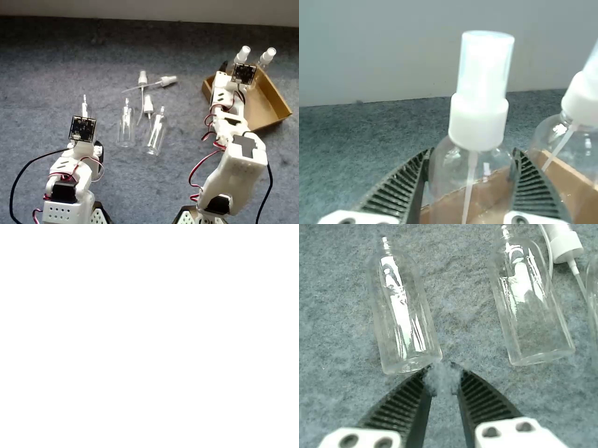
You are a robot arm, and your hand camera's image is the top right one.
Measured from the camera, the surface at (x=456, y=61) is 30.2 cm away.
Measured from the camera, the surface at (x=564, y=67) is 34.1 cm away.
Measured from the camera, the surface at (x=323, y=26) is 24.7 cm away.
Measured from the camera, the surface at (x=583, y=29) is 30.7 cm away.
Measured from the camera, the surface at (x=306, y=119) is 26.7 cm away.
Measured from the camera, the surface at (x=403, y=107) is 29.8 cm away.
